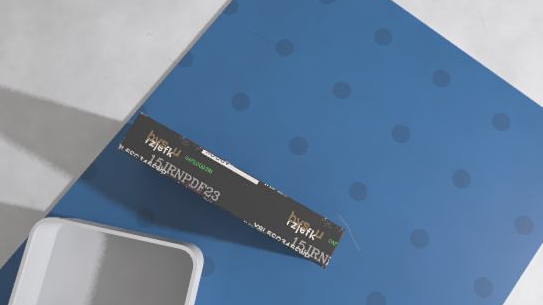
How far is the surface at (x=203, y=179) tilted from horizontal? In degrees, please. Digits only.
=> 0
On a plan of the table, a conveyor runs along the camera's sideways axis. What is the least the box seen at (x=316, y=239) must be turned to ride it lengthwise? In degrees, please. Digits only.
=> 30
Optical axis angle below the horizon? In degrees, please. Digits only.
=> 81
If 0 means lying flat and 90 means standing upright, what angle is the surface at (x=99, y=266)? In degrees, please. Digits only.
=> 0
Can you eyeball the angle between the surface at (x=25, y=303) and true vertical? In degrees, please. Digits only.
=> 0
